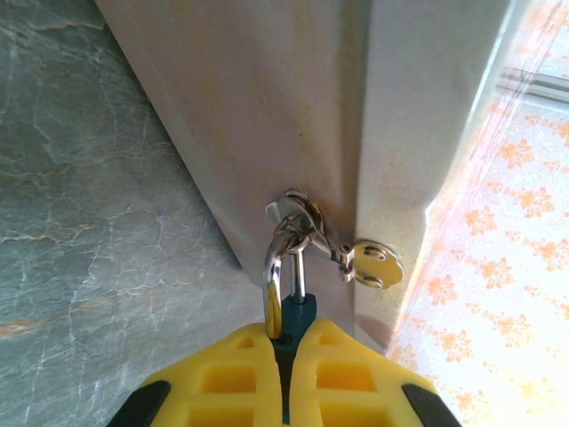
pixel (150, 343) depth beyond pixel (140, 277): 2.6cm
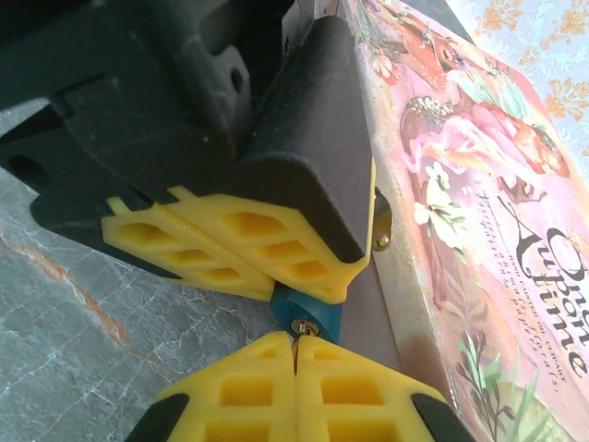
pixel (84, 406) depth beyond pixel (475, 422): 3.0cm
